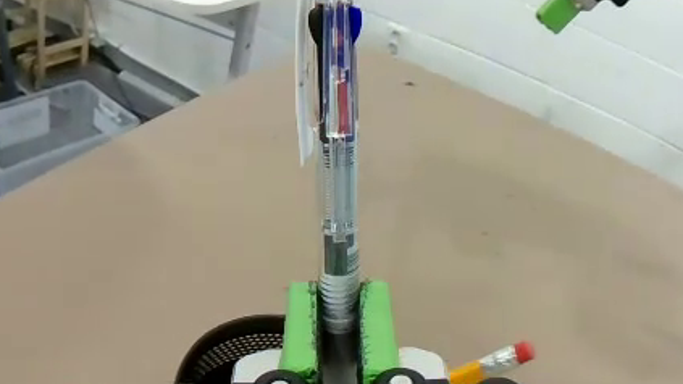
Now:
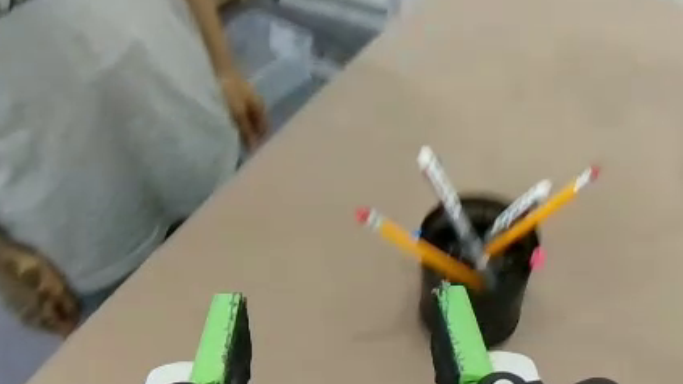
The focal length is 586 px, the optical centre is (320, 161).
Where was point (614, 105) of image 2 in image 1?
[486, 232]
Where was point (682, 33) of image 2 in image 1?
[569, 164]
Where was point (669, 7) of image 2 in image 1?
[555, 135]
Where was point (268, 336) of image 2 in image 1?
out of view
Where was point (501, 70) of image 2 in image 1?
hidden
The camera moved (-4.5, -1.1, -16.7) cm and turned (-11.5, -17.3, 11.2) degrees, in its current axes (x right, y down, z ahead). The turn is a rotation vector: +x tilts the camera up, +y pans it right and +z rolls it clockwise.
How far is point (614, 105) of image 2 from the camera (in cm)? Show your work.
Same point in image 1: (486, 232)
Lens distortion: too large to triangulate
Estimated depth ≈ 58.1 cm
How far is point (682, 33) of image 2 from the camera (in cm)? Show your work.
Same point in image 1: (569, 164)
Lens distortion: too large to triangulate
Estimated depth ≈ 66.1 cm
